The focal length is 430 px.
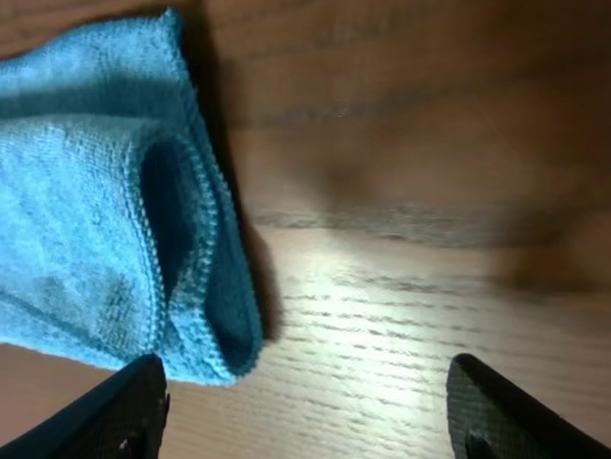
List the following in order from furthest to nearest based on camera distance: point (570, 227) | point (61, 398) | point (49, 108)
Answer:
point (61, 398) > point (49, 108) > point (570, 227)

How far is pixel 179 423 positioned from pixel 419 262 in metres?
0.13

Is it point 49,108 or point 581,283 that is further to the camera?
point 49,108

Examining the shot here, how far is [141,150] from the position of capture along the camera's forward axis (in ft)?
0.36

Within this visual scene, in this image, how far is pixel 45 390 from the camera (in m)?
0.22

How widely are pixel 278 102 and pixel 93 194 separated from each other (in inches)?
2.31

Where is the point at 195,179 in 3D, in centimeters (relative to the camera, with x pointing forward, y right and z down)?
(12.5, -3.2, -1.4)

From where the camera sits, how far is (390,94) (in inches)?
4.16

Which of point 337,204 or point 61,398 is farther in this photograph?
point 61,398

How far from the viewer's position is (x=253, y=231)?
136 mm

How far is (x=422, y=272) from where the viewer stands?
11.7 centimetres

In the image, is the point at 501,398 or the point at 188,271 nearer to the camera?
the point at 501,398

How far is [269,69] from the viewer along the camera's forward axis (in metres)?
0.12

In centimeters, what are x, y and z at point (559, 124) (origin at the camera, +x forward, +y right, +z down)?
(9.3, 5.5, -2.3)

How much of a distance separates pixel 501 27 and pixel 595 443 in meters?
0.08

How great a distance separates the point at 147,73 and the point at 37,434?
99 mm

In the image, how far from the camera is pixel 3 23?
0.15m

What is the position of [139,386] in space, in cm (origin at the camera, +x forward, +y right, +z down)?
(8.7, -3.4, 3.2)

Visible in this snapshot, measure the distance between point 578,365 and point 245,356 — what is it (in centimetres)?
9.5

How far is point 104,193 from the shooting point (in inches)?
4.64

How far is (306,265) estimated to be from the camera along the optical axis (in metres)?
0.13

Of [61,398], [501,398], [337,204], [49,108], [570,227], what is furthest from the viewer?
[61,398]

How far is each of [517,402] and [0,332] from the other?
0.682ft
